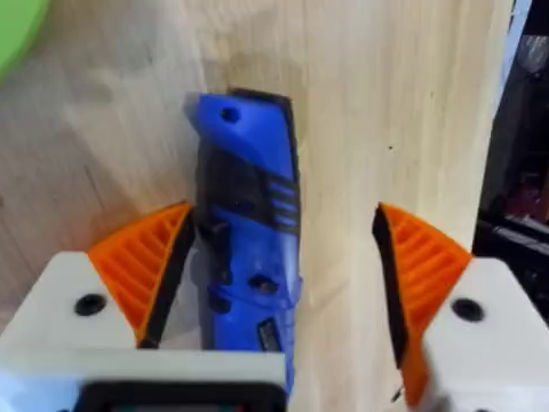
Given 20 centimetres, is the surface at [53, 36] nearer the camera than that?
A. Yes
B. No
A.
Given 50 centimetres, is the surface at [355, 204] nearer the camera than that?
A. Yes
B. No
A.
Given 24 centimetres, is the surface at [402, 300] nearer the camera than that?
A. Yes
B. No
A.
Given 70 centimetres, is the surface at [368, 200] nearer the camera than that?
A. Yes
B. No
A.
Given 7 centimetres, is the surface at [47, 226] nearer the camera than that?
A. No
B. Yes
A.
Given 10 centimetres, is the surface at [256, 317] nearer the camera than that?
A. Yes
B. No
B.
